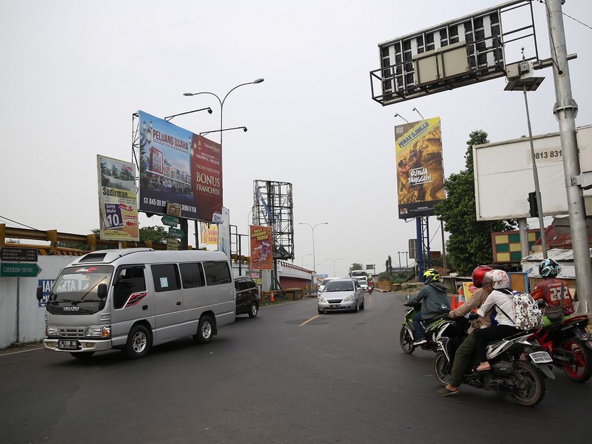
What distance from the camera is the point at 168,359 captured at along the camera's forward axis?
10.2m

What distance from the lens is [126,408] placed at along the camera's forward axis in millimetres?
6181

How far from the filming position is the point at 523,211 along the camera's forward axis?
27.0 m

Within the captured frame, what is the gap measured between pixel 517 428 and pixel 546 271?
3.49 m

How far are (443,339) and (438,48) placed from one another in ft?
33.9

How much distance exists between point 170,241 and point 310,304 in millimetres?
10799

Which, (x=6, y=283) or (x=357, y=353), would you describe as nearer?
(x=357, y=353)

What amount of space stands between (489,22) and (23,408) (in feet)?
47.4

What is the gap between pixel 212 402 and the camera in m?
6.27

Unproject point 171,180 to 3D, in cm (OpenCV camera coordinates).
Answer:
(-651, -216, 2519)

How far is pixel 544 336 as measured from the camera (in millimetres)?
6920

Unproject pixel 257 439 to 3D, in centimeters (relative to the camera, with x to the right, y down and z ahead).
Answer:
(-38, 214, 474)

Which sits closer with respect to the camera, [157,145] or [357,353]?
[357,353]

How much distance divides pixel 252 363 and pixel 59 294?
4.39 meters

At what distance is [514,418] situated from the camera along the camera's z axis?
17.1 ft

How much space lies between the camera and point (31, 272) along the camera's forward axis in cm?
1468

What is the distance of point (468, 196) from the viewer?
37.1 metres

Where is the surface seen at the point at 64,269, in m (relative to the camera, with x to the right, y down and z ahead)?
(-5.08, 1.04, 10.65)

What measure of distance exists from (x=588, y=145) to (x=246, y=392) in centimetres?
921

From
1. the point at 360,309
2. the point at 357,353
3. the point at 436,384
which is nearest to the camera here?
the point at 436,384

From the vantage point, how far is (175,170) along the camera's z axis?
25.7 m

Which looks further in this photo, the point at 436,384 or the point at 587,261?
the point at 587,261

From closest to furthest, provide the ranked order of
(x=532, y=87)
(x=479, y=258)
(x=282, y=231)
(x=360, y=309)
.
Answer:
(x=532, y=87)
(x=360, y=309)
(x=479, y=258)
(x=282, y=231)
